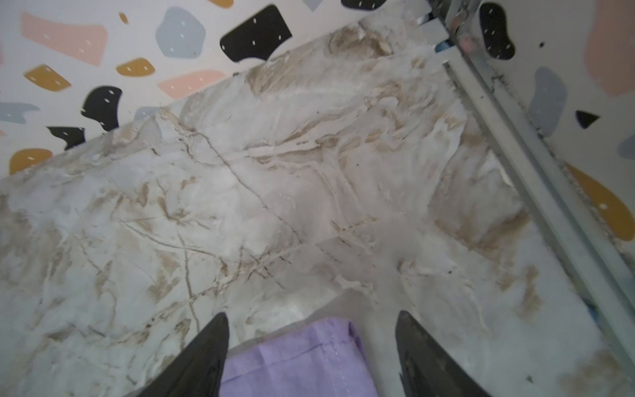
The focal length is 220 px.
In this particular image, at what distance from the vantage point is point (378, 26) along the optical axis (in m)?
0.17

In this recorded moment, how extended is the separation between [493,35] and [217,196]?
0.824 ft

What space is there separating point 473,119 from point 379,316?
123 millimetres

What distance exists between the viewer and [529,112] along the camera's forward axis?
17.6 centimetres

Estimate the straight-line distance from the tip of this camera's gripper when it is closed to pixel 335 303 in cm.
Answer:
3.4

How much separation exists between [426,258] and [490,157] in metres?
0.07

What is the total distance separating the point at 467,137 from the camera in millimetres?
135

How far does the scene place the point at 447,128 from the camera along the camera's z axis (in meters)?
0.14

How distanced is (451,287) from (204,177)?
0.556 feet

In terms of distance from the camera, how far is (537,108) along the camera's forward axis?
0.17 m

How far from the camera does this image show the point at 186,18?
0.534 ft

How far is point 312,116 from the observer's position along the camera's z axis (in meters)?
0.16

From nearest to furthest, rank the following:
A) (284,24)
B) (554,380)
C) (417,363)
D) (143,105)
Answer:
(417,363)
(554,380)
(284,24)
(143,105)

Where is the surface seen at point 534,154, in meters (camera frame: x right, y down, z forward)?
(0.168, -0.029, 0.168)

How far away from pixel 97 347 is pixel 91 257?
5.9 cm

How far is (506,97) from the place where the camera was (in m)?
0.18

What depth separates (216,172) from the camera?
16.4cm

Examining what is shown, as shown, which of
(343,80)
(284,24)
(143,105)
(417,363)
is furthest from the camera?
(143,105)

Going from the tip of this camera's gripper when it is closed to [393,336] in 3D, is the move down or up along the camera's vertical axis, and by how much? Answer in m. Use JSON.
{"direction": "down", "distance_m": 0.018}

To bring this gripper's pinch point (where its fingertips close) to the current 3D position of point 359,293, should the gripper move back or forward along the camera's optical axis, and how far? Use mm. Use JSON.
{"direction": "forward", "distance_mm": 29}

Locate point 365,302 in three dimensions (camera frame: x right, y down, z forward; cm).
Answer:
(2.9, 5.5, 12.2)

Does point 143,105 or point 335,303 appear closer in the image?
point 335,303

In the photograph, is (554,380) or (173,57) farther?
(173,57)

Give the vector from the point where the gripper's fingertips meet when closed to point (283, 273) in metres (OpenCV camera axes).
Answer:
(-0.016, -0.007, 0.041)

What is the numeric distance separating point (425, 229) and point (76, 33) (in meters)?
0.26

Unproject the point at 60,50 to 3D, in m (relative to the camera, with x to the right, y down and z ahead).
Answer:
(-0.178, -0.097, 0.158)
